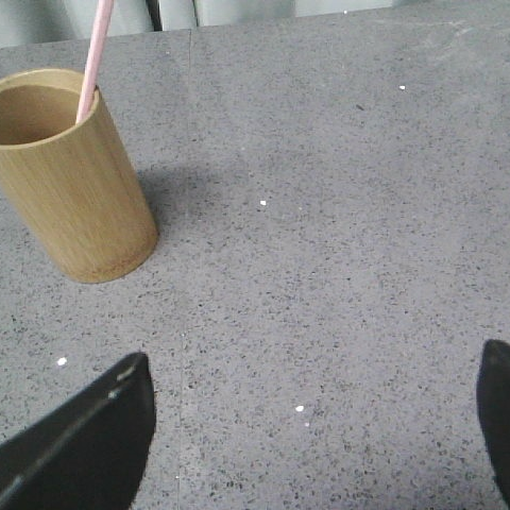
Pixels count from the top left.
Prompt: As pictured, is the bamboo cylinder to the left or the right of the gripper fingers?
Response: Left

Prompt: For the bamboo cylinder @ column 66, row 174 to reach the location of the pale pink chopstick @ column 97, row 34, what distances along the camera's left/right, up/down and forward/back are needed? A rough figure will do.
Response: Right by 2 centimeters, up by 8 centimeters, back by 1 centimeter

